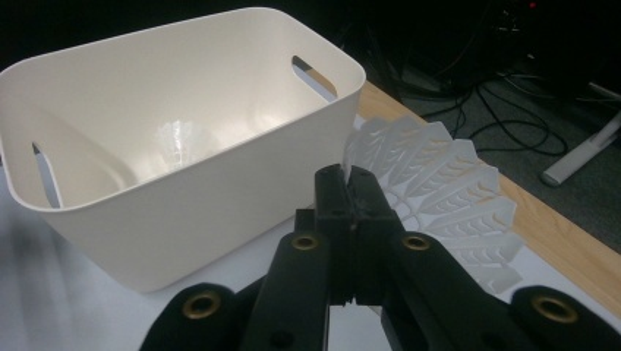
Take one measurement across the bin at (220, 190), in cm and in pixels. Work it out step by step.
Real span: about 22.8 cm
Edge pixels: (161, 27), (218, 257)
Span in pixels = sqrt((218 - 161)^2 + (257 - 27)^2) = 237 px
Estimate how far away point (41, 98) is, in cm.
27.4
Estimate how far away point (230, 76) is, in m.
0.382
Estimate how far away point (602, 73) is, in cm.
161.1
